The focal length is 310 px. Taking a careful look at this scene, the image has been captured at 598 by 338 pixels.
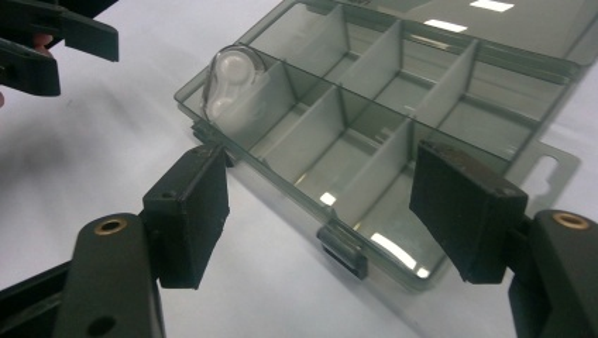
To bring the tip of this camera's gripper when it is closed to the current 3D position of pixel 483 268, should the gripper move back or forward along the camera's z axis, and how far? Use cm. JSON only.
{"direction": "back", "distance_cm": 4.0}

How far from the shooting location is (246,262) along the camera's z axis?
0.590 feet

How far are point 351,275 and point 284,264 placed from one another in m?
0.038

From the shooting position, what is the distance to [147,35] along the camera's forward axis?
35.8 centimetres

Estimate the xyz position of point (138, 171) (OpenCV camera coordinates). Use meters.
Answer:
(-0.128, 0.002, 0.245)

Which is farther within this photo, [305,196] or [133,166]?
[133,166]

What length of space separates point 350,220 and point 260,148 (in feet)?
0.298

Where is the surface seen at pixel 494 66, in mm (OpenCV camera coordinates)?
(114, -59, 177)

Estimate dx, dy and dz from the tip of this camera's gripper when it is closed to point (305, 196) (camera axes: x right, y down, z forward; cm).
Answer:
(-0.6, 0.6, 3.0)

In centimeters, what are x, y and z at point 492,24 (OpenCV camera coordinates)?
(14.3, -10.6, 22.3)

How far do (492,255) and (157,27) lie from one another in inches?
16.04

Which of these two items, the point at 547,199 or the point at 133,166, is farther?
the point at 133,166

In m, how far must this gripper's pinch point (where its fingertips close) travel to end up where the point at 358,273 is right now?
0.060

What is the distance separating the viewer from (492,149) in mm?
175

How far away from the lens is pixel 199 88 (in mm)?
217

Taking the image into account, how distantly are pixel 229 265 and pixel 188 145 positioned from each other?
0.108 m

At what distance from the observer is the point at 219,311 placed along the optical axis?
16.9 cm

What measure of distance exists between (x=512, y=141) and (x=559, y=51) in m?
0.078

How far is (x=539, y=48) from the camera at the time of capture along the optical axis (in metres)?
0.201

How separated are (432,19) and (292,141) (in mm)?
168

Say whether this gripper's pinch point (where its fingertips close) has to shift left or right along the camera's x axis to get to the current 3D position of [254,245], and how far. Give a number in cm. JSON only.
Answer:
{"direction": "left", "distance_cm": 3.5}

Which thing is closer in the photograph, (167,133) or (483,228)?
(483,228)

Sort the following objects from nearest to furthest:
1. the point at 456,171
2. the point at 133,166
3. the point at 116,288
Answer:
the point at 116,288 → the point at 456,171 → the point at 133,166

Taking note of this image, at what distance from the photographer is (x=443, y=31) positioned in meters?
0.181

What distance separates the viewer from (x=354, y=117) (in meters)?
0.192

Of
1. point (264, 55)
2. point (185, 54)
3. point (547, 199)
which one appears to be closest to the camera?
point (547, 199)

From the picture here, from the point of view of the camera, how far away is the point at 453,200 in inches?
3.07
